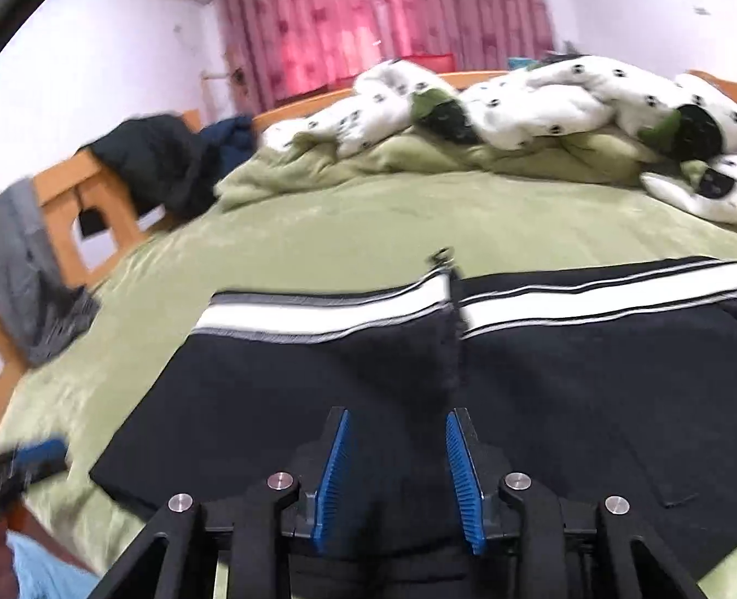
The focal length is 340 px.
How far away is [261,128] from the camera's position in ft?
3.486

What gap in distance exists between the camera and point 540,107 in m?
0.508

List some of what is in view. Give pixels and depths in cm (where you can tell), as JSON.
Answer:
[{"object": "pants", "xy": [583, 396], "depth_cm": 17.0}, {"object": "grey garment", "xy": [14, 276]}]

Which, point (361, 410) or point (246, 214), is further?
point (246, 214)

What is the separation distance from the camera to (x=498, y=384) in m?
0.201

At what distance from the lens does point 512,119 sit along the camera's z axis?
0.543 metres

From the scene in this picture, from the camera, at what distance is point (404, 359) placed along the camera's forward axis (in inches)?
9.19

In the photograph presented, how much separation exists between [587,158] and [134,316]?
91.1 cm

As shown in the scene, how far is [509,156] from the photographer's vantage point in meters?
0.636

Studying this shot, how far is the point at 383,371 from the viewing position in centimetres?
23.2

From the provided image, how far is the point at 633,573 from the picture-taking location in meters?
0.032

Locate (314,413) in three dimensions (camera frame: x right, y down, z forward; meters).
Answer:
(-0.036, 0.073, 0.208)

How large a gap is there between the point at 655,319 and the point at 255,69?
278.7cm

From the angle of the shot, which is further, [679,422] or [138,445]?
[138,445]

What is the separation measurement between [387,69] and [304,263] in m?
0.623

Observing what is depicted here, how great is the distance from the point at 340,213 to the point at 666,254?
540 millimetres

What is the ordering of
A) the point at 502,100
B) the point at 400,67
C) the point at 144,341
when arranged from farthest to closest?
the point at 400,67
the point at 502,100
the point at 144,341

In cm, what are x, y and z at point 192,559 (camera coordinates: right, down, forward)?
(-3.9, 5.3, 4.8)
